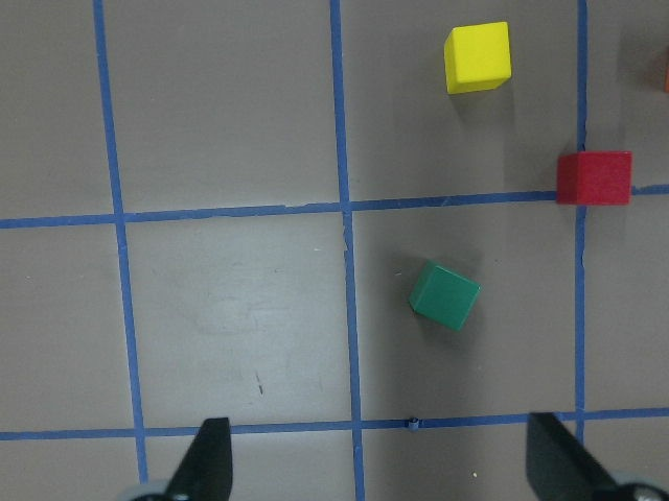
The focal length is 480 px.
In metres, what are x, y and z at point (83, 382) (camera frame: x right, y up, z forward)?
(-0.278, -0.143, 0.530)

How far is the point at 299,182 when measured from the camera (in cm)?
50.0

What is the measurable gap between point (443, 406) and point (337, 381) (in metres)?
0.118

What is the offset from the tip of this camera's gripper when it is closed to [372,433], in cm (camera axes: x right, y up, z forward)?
(2.6, -14.0, 36.8)

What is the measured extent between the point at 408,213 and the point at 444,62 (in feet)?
0.500

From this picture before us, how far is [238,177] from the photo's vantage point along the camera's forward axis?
0.501m

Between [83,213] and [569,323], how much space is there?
0.524 meters

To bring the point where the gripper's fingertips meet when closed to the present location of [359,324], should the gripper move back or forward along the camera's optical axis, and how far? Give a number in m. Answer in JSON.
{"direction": "forward", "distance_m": 0.355}

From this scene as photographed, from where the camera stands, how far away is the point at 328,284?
51.2 cm

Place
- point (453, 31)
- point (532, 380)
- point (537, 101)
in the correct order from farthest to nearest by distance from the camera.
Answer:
point (532, 380) > point (537, 101) > point (453, 31)

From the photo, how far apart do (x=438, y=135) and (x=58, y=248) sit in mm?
416

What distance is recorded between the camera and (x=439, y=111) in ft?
1.603

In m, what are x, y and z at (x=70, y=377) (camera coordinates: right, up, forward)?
(-0.292, -0.137, 0.530)

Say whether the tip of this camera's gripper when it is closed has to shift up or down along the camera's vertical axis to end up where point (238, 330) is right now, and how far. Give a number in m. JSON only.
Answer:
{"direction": "down", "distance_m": 0.026}

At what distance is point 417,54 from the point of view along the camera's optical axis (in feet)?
1.585

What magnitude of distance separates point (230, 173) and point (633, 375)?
47.6 cm

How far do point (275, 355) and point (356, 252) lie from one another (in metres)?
0.142

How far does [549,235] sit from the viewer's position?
0.500 metres

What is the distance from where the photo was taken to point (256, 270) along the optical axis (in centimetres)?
51.2

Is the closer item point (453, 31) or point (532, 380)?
point (453, 31)

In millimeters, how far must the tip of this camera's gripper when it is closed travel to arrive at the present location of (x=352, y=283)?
351

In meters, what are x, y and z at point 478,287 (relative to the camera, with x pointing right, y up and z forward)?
(0.133, -0.033, 0.456)

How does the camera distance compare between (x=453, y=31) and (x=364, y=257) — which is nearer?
(x=453, y=31)

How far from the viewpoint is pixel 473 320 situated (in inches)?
20.13

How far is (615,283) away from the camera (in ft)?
1.653

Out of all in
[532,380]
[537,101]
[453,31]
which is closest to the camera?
[453,31]
